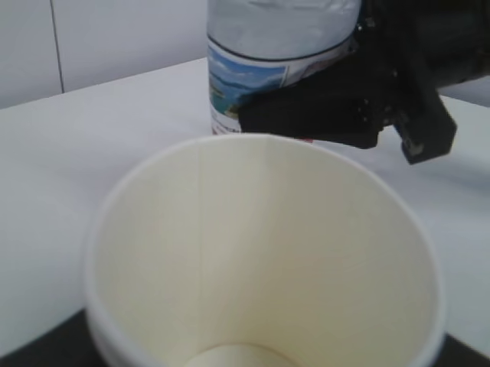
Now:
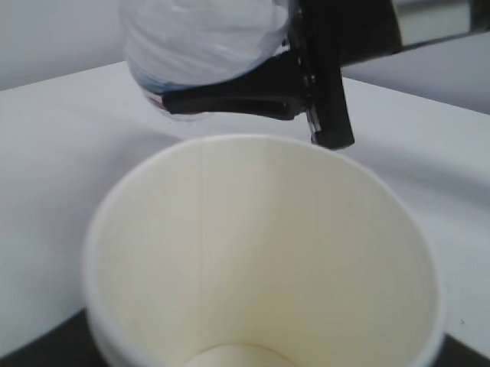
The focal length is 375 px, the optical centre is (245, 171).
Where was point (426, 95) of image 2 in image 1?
[476, 101]
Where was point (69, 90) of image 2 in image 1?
[129, 93]
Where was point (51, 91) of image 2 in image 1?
[114, 93]
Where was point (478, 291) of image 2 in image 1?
out of view
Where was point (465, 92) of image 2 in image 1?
out of view
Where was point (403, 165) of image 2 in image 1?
[458, 171]
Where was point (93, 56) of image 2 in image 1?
[148, 61]
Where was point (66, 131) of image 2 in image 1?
[132, 132]
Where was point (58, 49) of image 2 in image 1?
[118, 54]
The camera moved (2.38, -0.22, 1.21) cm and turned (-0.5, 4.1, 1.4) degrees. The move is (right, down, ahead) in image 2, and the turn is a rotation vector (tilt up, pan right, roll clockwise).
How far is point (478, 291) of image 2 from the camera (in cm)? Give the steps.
Match in image 1: out of view, so can't triangulate
Depth by eye ≈ 21.3 cm
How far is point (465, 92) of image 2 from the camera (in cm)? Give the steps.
Match in image 1: out of view, so can't triangulate
Depth by eye ≈ 53.4 cm
